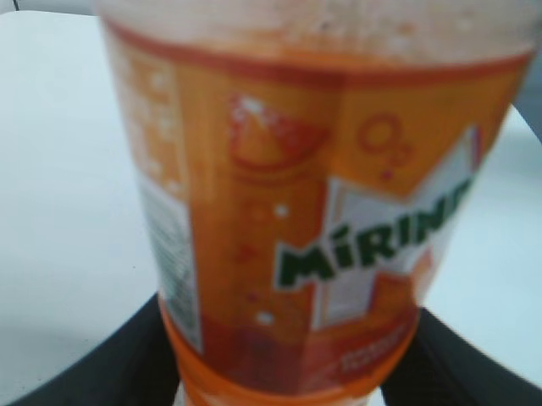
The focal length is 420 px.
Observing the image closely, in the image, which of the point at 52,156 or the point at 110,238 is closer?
the point at 110,238

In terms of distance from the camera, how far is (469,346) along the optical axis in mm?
85

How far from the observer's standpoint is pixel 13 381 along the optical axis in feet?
0.557

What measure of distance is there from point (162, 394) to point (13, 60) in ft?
1.267

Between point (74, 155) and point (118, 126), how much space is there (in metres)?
0.041

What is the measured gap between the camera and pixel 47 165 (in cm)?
27.2

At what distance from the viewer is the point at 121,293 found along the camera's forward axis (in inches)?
8.02

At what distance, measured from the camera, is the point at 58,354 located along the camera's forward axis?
0.179 metres

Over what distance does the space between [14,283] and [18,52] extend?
0.275 meters

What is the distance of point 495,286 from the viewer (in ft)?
0.731

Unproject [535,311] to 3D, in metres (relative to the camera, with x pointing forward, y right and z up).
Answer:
(0.212, 0.133, -0.062)

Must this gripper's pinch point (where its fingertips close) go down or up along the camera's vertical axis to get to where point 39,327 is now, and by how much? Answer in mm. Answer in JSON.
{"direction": "down", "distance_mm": 27}

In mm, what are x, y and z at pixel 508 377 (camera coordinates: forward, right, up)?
(74, 42, -33)

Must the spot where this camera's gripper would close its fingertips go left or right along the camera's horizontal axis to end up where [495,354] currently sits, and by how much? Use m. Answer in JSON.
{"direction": "right", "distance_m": 0.100}

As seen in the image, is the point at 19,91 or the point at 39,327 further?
the point at 19,91

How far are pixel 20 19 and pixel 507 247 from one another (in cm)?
49.8

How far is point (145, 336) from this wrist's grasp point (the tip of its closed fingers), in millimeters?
43

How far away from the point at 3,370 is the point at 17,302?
34mm

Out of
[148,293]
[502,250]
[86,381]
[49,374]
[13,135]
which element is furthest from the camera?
[13,135]

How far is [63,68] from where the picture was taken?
37.2 cm

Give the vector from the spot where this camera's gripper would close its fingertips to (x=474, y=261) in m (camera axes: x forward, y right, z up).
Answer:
(0.115, 0.111, -0.005)

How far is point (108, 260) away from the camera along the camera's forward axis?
0.716 feet

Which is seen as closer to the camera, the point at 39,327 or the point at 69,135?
the point at 39,327

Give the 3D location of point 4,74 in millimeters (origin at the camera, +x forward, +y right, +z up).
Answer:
(357, -226, 97)

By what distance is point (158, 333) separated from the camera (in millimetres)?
91

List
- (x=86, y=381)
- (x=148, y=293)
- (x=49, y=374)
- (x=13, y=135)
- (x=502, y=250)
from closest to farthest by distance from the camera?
(x=86, y=381) → (x=49, y=374) → (x=148, y=293) → (x=502, y=250) → (x=13, y=135)

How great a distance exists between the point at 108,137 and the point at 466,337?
0.837 feet
